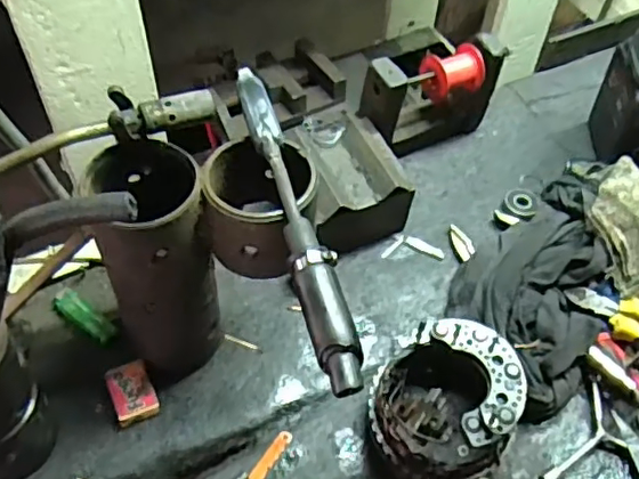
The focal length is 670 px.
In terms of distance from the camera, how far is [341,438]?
63.0 cm

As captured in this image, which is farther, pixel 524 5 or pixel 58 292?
pixel 524 5

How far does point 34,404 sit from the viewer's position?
1.805 feet

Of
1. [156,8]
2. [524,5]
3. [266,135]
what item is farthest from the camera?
[156,8]

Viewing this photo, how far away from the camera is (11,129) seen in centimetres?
56.3

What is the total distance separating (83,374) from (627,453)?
0.516 meters

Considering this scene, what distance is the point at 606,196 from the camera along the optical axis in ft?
2.229

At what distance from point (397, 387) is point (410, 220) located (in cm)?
25.6

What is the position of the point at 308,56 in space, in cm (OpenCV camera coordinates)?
(-1.8, -29.8, 109.0)

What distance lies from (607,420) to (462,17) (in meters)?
1.559

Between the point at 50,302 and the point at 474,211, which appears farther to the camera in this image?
the point at 474,211

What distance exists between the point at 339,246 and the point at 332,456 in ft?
0.779

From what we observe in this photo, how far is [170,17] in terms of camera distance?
2.019m

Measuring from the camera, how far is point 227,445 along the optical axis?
62.8 cm

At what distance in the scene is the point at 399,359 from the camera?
61.2 cm

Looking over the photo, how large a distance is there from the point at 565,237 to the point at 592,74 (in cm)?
37.6

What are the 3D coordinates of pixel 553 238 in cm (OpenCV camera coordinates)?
(24.5, -0.1, 70.1)

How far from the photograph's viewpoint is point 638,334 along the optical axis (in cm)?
63.4

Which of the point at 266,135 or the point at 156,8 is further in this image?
the point at 156,8

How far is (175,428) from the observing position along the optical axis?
0.626 meters

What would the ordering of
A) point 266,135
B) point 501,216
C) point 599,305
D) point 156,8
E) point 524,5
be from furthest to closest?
point 156,8 → point 524,5 → point 501,216 → point 599,305 → point 266,135

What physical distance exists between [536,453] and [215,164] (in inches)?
15.91

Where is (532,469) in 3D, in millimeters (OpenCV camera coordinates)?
(200, 217, 631)
